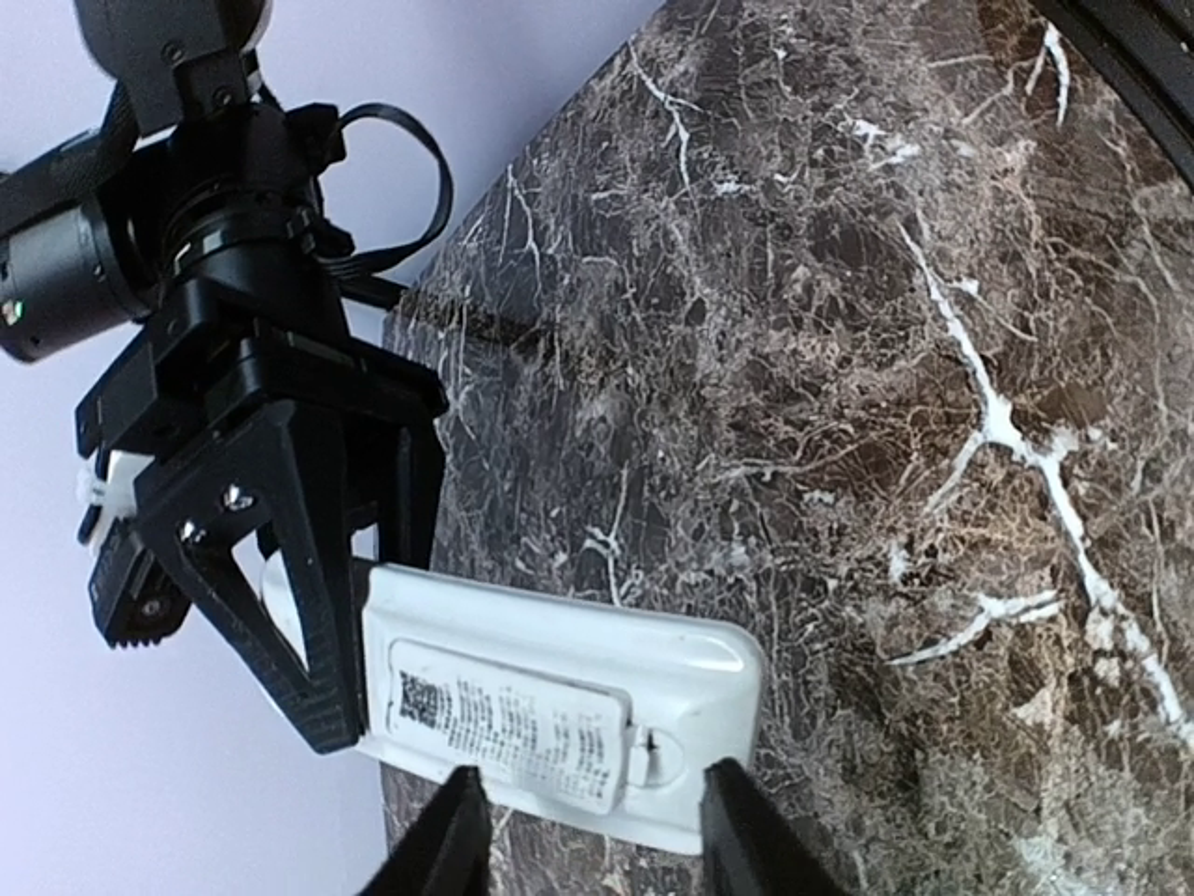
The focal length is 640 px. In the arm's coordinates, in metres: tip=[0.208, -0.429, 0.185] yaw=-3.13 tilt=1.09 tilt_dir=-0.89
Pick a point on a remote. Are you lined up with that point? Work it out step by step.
Remote: pixel (560, 700)
Where the gripper would land if it went straight down: (684, 773)
Gap right in the picture ≈ -0.016 m
Gap up in the picture ≈ 0.014 m
Picture right, in the arm's axes = (cos(yaw), sin(yaw)) = (cos(-3.13), sin(-3.13)) = (-1.000, -0.012)
Picture up, in the arm's axes = (-sin(yaw), cos(yaw)) = (0.012, -1.000)
Move = gap right × picture right + gap up × picture up = -0.016 × (-1.000, -0.012) + 0.014 × (0.012, -1.000) = (0.016, -0.014) m
Target = tip + move = (0.208, -0.429) + (0.016, -0.014) = (0.224, -0.443) m
Length of the move = √(0.016² + (-0.014)²) = 0.021 m
Lined up (within 0.02 m)? 0.021 ≥ 0.02, so no
